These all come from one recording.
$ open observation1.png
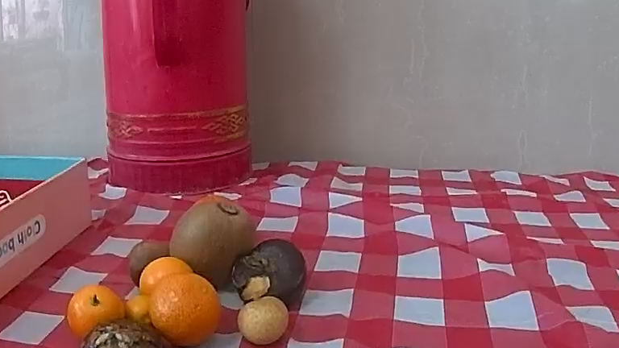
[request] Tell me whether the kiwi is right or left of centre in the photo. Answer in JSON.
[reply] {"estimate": "left"}
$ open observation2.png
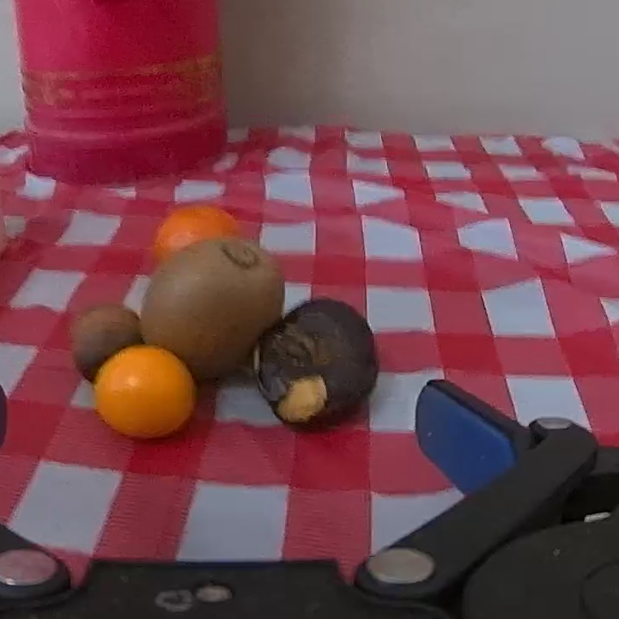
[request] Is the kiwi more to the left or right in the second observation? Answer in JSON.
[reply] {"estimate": "left"}
